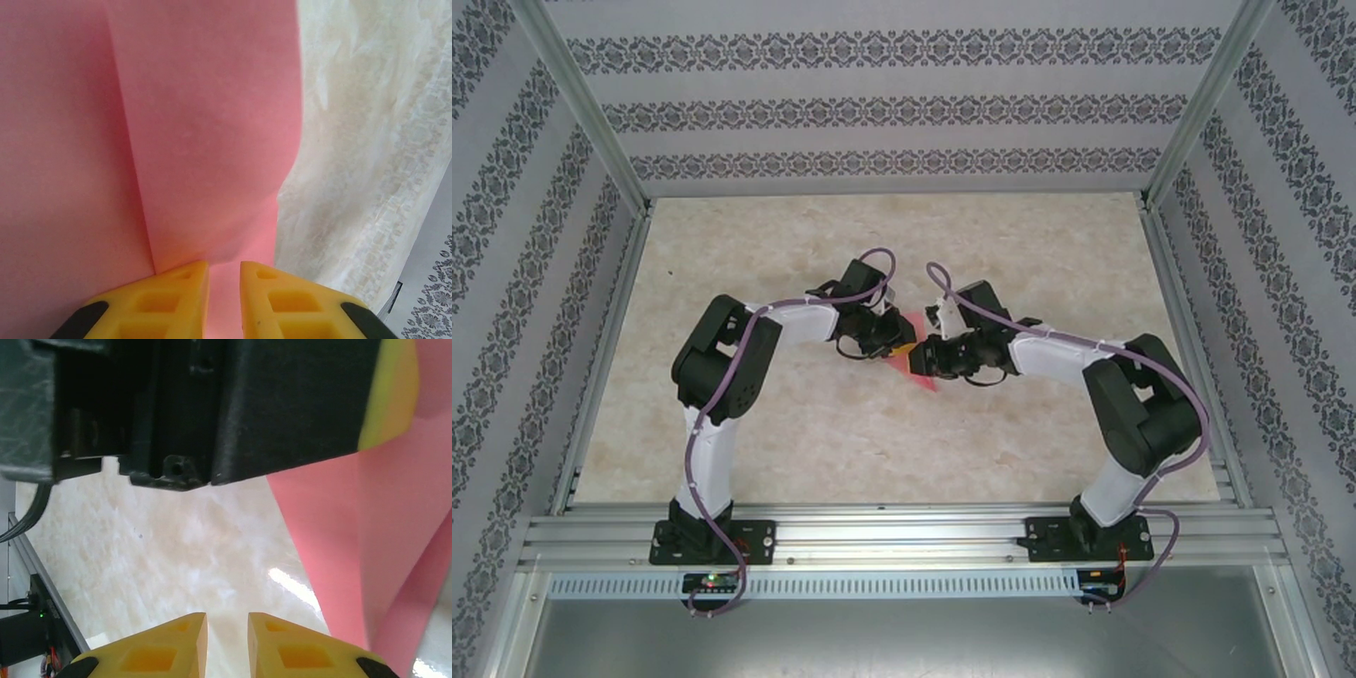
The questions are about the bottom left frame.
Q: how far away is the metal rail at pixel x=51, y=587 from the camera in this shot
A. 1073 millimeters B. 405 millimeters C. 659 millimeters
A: B
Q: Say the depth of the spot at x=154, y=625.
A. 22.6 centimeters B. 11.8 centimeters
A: A
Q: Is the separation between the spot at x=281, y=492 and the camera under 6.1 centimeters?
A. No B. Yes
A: A
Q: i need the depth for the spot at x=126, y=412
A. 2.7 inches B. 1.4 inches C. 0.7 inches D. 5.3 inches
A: A
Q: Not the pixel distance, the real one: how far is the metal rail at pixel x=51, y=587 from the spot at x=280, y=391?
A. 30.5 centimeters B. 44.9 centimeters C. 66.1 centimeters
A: B
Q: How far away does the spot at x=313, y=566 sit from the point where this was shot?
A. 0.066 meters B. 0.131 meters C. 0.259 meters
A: B
